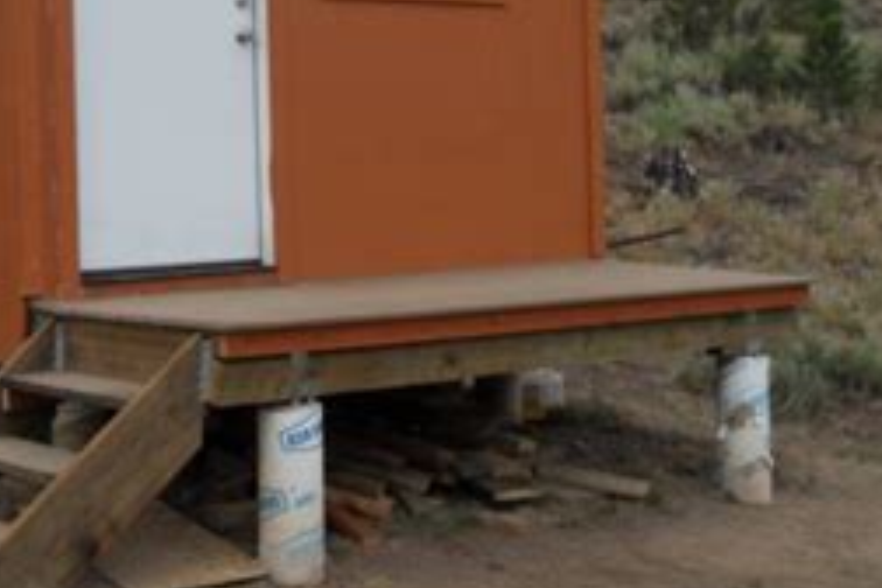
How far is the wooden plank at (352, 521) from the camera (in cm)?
648.8
